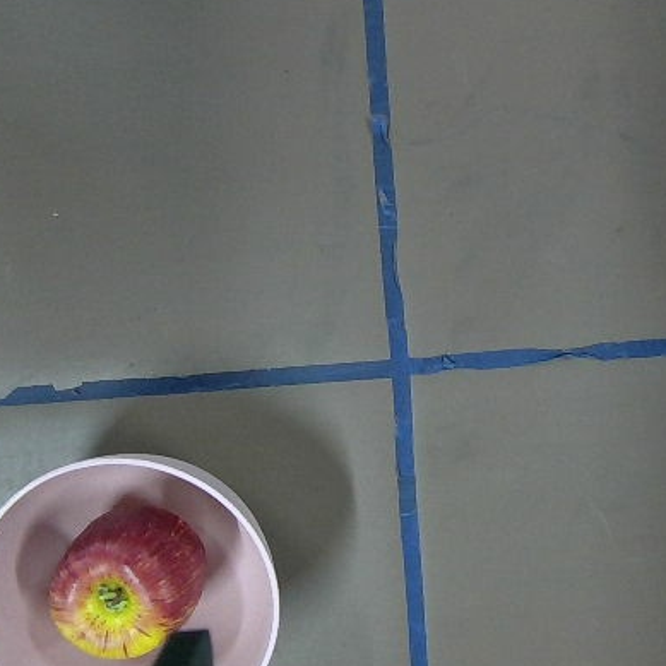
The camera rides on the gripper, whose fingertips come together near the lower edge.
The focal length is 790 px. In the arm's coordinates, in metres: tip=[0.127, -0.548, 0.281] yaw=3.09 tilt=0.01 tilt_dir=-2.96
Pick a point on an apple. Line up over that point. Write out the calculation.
Apple: at (125, 588)
Spot straight below the gripper: (407, 417)
Gap right in the picture ≈ -0.138 m
Gap up in the picture ≈ -0.068 m
Picture right, in the arm's axes = (cos(yaw), sin(yaw)) = (cos(3.09), sin(3.09)) = (-0.999, 0.052)
Picture up, in the arm's axes = (-sin(yaw), cos(yaw)) = (-0.052, -0.999)
Move = gap right × picture right + gap up × picture up = -0.138 × (-0.999, 0.052) + (-0.068) × (-0.052, -0.999) = (0.141, 0.061) m
Goal = tip + move = (0.127, -0.548) + (0.141, 0.061) = (0.268, -0.487) m
Distance to move = √(0.141² + 0.061²) = 0.154 m
Already lined up (within 0.02 m)? 0.154 ≥ 0.02, so no
